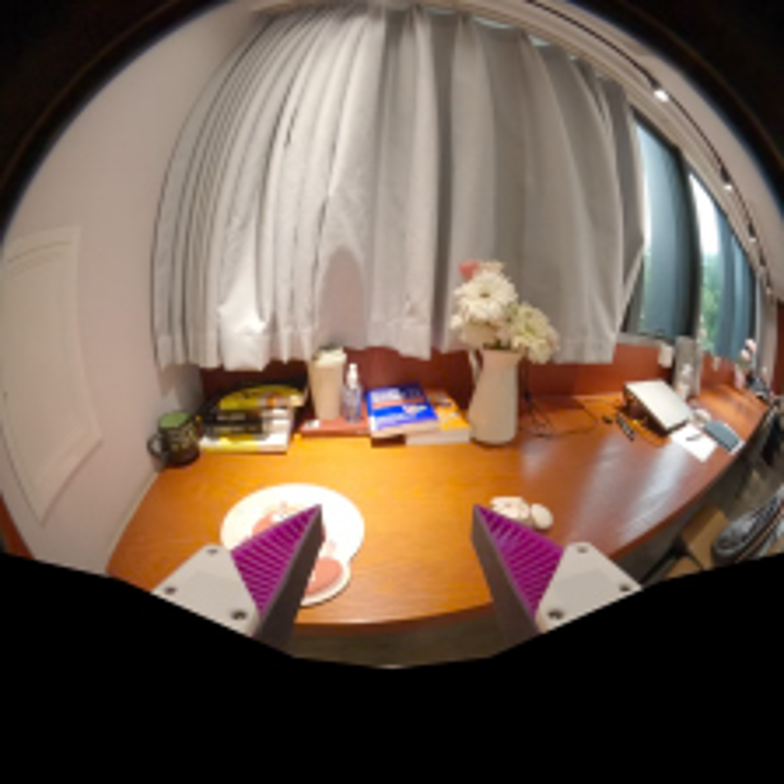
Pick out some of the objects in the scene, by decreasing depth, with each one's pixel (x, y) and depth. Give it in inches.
1. blue book: [393, 407]; 28.2 in
2. clear plastic bottle: [351, 400]; 26.7 in
3. yellow book: [453, 428]; 26.2 in
4. yellow book: [257, 397]; 26.1 in
5. beige cup: [327, 369]; 26.0 in
6. white flower vase: [495, 400]; 25.5 in
7. yellow book: [257, 442]; 24.0 in
8. dark green mug: [176, 439]; 19.9 in
9. white plate: [344, 533]; 16.6 in
10. white computer mouse: [540, 519]; 16.2 in

